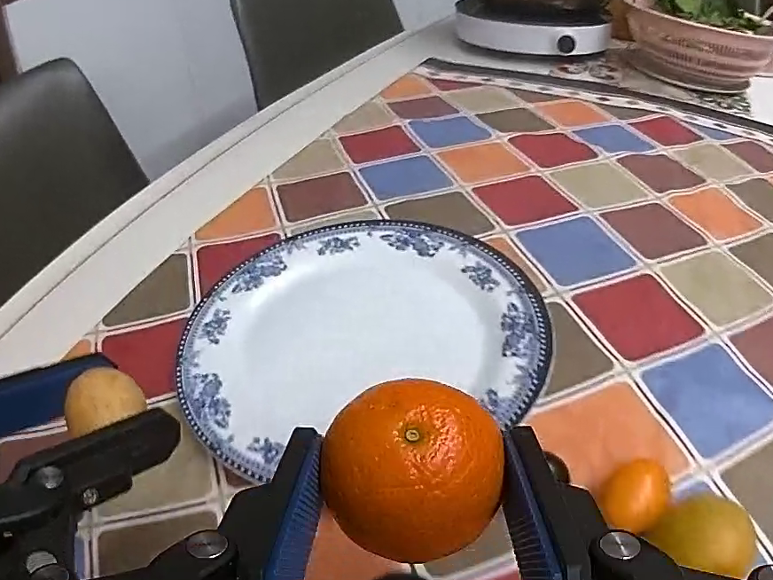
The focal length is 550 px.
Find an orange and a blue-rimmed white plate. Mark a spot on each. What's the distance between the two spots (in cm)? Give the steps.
Orange: at (411, 455), depth ~ 10.3 cm
Blue-rimmed white plate: at (332, 311), depth ~ 34.1 cm
Offset in the image plane ~ 5.4 cm
Depth offset = 34.1 - 10.3 = 23.8 cm
Total distance = sqrt(offset in the image plane**2 + depth offset**2) = sqrt(5.4**2 + 23.8**2) = 24.4 cm
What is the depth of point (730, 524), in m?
0.175
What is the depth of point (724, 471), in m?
0.239
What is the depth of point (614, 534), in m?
0.078
